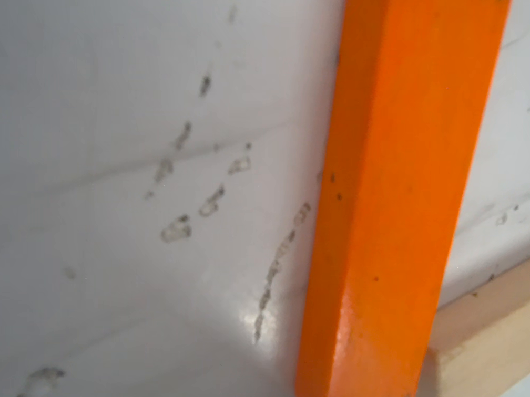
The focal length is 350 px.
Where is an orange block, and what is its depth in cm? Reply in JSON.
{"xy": [426, 6], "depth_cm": 5.9}
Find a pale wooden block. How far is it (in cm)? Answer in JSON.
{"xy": [503, 327], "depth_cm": 9.8}
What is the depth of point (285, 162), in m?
0.07
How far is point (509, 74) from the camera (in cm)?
8.6
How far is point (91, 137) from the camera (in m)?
0.05
